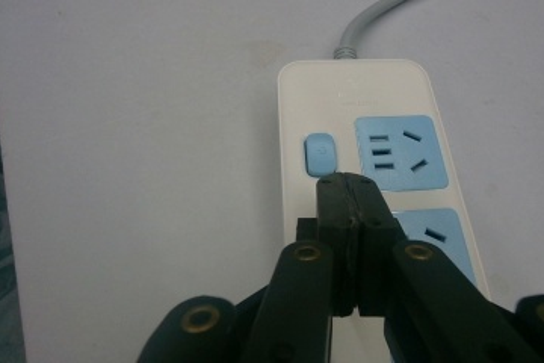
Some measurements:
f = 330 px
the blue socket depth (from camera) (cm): 13.2
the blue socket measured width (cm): 3.3
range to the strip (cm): 14.3
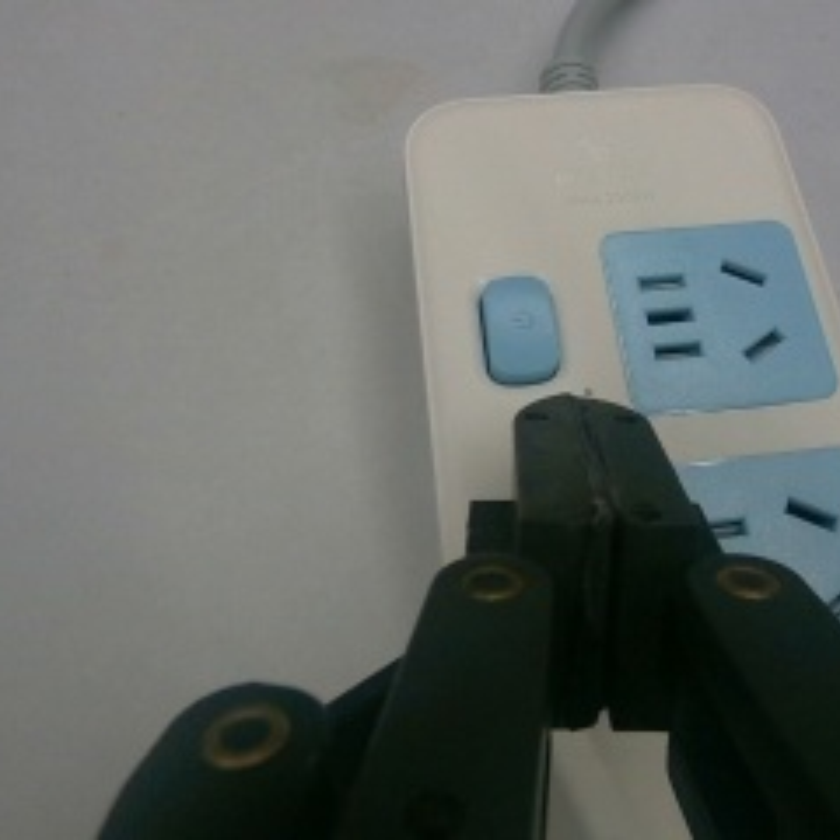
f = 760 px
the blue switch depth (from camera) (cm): 12.0
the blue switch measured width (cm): 1.2
